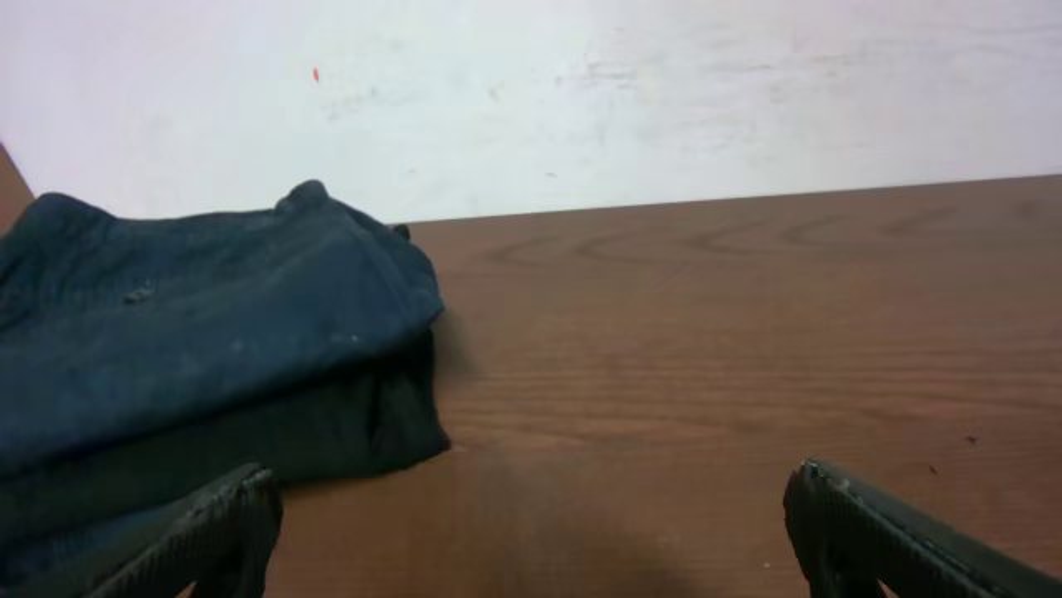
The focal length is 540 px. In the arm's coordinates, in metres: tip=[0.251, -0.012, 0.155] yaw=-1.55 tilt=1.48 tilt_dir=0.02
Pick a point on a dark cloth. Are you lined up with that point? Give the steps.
Dark cloth: at (171, 316)
Spot straight below the gripper: below the image
Offset right in the image: about -0.190 m
Offset up in the image: about 0.167 m
Image right, in the arm's axes = (cos(yaw), sin(yaw)) = (cos(-1.55), sin(-1.55)) = (0.021, -1.000)
Image up, in the arm's axes = (-sin(yaw), cos(yaw)) = (1.000, 0.021)
Move = offset right * image right + offset up * image up = -0.190 * (0.021, -1.000) + 0.167 * (1.000, 0.021) = (0.163, 0.194) m
Target = tip + move = (0.251, -0.012) + (0.163, 0.194) = (0.414, 0.182) m
Distance to move = sqrt(0.163^2 + 0.194^2) = 0.253 m
Lined up (within 0.02 m)? 0.253 >= 0.02, so no
